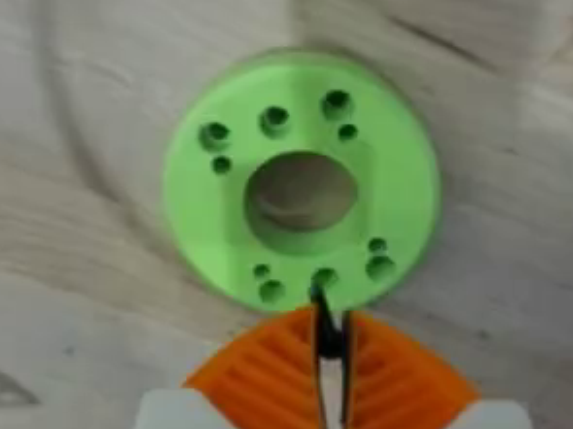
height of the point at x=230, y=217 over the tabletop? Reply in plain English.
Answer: The point at x=230, y=217 is 2 cm above the tabletop.
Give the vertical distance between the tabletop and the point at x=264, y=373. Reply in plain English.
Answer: Measured up from the tabletop, the point at x=264, y=373 is at 11 cm.
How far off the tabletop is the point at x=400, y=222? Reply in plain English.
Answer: Relative to the tabletop, the height of the point at x=400, y=222 is 2 cm.
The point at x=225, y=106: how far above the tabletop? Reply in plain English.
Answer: Measured up from the tabletop, the point at x=225, y=106 is at 2 cm.
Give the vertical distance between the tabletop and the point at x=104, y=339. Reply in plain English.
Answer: Measured up from the tabletop, the point at x=104, y=339 is at 0 cm.
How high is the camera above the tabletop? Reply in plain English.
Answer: The camera is 22 cm above the tabletop.
